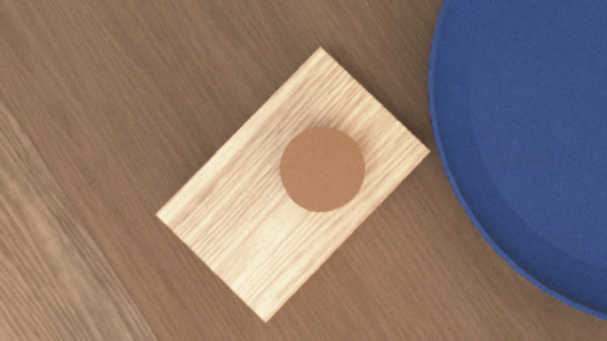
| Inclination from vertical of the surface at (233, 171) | 90 degrees |
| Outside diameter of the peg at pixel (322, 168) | 3.4 centimeters |
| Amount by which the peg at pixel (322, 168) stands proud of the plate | 3.1 centimeters |
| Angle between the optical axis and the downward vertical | 4 degrees |
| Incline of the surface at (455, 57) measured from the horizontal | 24 degrees |
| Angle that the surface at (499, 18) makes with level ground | 0 degrees |
